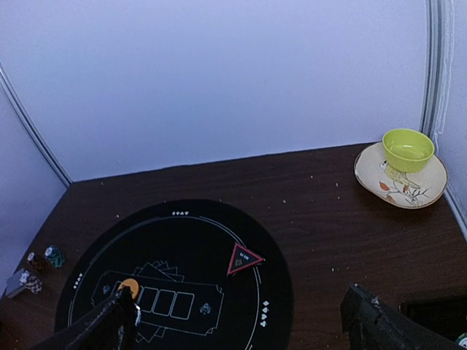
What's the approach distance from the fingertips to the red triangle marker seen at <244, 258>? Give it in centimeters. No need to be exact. 24 centimeters ahead.
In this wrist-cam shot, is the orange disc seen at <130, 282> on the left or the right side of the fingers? Easy: left.
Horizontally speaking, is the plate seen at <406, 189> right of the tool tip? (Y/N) Y
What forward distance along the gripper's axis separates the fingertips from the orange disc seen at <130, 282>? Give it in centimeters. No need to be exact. Close to 23 centimeters.
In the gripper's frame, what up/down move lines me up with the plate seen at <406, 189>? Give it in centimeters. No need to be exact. Move the gripper 10 centimeters down.
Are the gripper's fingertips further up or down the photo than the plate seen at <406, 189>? The gripper's fingertips are further down in the photo.
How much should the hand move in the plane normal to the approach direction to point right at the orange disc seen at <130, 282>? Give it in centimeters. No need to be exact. Go 20 centimeters left and 26 centimeters down.
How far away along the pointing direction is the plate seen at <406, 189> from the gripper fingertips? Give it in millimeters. 289 millimeters along the approach axis.
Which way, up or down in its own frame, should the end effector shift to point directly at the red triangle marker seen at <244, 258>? Move down.
